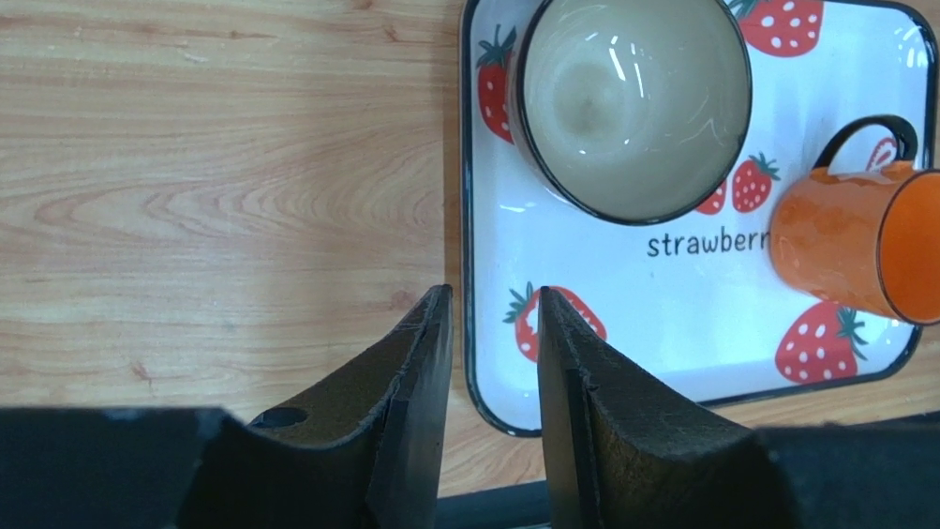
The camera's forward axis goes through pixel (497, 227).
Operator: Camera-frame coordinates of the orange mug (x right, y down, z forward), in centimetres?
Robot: [20.7, 0.3, 32.8]
